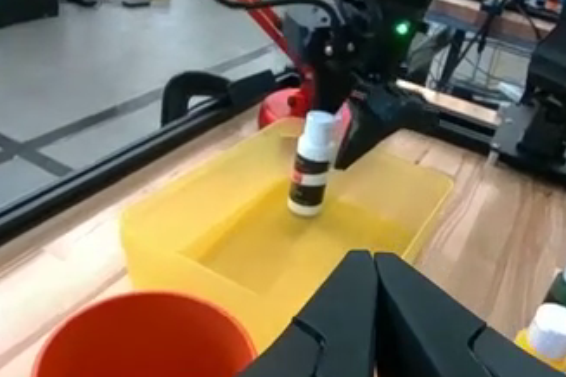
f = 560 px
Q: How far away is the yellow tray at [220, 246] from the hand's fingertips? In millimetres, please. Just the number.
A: 392
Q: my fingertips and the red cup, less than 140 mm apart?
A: Nope.
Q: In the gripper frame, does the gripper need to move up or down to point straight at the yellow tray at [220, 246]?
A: down
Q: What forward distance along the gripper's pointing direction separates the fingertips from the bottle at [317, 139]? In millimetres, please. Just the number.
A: 392
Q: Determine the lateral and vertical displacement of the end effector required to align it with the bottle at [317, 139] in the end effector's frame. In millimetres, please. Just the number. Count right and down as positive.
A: [-13, 73]
